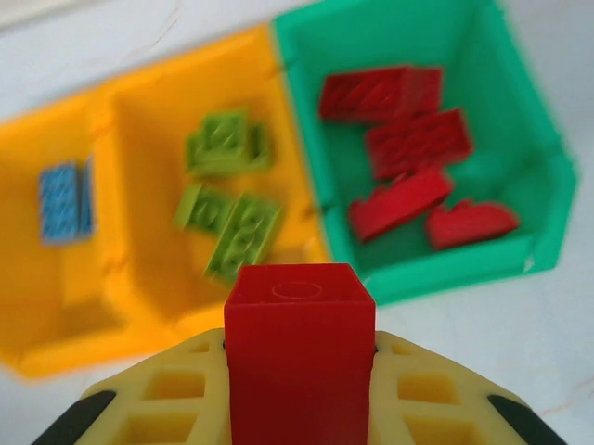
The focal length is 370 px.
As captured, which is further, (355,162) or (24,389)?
(24,389)

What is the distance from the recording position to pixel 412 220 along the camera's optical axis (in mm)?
250

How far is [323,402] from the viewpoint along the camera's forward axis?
0.073 m

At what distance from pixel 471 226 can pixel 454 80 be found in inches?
4.10

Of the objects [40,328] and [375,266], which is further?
[40,328]

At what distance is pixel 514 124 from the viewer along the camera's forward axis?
0.627 feet

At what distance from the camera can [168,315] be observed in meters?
0.229

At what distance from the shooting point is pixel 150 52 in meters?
0.334

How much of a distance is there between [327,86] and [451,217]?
123 mm

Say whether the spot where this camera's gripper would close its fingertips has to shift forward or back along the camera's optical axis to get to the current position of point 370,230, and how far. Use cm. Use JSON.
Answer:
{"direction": "forward", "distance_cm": 13.2}

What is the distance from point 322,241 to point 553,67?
0.713 ft

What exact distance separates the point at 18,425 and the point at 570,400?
399mm

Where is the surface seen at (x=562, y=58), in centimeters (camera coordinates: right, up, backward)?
(18.8, 11.5, -25.4)

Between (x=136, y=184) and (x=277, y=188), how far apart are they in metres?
0.098

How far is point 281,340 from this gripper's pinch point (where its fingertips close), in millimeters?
26

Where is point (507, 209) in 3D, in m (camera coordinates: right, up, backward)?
(0.125, 0.008, -0.213)

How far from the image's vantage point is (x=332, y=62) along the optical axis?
24.8 cm

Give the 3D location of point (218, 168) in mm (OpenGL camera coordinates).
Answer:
(-55, 39, -264)

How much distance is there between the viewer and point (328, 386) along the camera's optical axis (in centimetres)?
7.3

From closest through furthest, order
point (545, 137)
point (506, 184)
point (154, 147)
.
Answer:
point (545, 137) → point (506, 184) → point (154, 147)

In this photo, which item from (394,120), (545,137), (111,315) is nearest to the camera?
(545,137)

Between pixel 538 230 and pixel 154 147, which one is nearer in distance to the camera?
pixel 538 230

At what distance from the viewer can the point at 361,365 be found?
0.241 feet

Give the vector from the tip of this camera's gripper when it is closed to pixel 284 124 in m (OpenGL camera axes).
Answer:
(-0.007, 0.089, -0.111)

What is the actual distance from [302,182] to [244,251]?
0.080 meters

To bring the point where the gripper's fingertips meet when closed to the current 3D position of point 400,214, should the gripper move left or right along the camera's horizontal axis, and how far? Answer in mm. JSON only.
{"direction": "right", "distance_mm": 63}

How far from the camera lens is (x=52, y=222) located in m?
0.294
